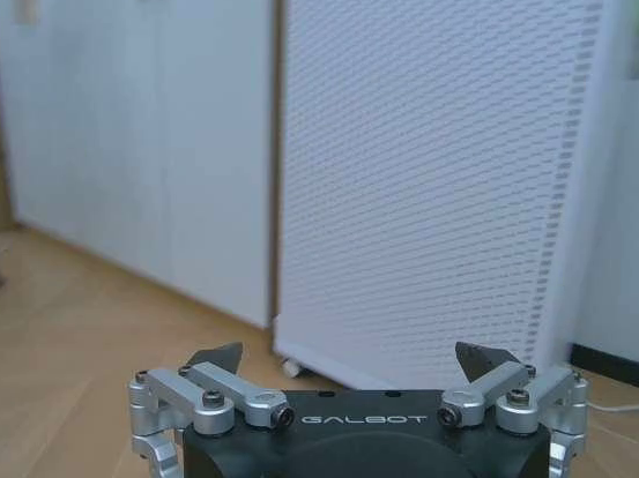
Of the point at (76, 202) and the tall white perforated appliance at (440, 159), which is a longer way from the camera? (Use 'N/A' if it's out of view.)
Answer:
the point at (76, 202)
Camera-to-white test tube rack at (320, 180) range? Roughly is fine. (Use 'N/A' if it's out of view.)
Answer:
N/A
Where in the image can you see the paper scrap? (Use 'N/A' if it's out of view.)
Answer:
N/A
Work out how far the point at (405, 1) is from the point at (7, 276). Roughly is fine.
Answer:
1559 mm
